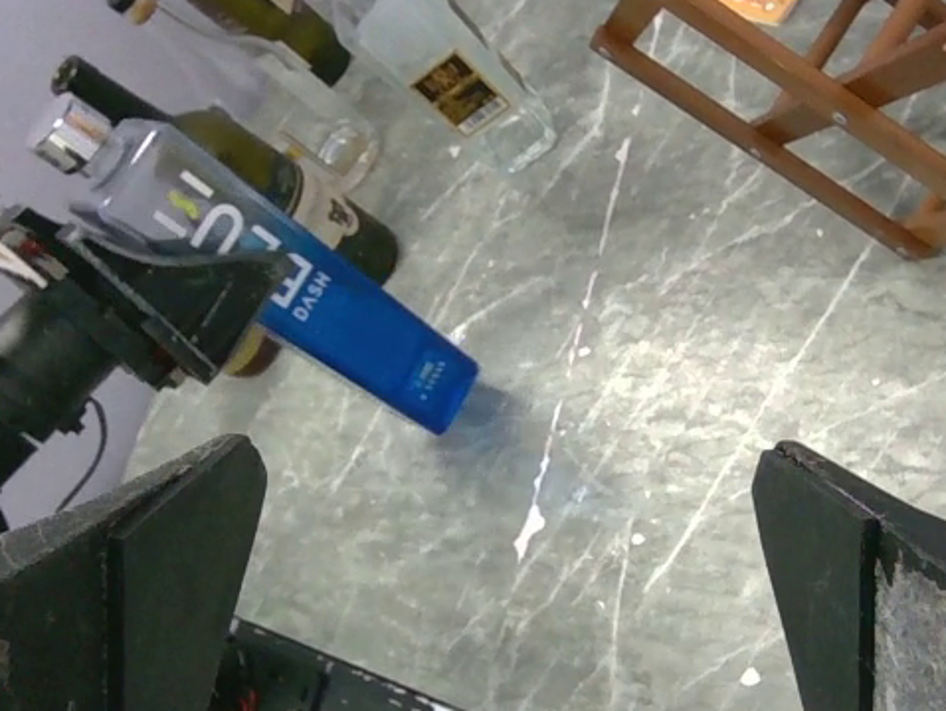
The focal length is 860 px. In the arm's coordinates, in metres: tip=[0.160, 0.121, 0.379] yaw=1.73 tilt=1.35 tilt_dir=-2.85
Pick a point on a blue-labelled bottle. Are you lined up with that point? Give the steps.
Blue-labelled bottle: pixel (171, 201)
Where the gripper would land, going straight down: (913, 659)
Error right in the picture ≈ -0.273 m
Error up in the picture ≈ 0.212 m
Picture right, in the arm's axes = (cos(yaw), sin(yaw)) = (cos(1.73), sin(1.73)) = (-0.159, 0.987)
Picture up, in the arm's axes = (-sin(yaw), cos(yaw)) = (-0.987, -0.159)
Move = error right × picture right + error up × picture up = -0.273 × (-0.159, 0.987) + 0.212 × (-0.987, -0.159) = (-0.166, -0.303) m
Target = tip + move = (0.160, 0.121) + (-0.166, -0.303) = (-0.006, -0.182) m
Length of the move = √((-0.166)² + (-0.303)²) = 0.345 m
Lined up (within 0.02 m)? 0.345 ≥ 0.02, so no
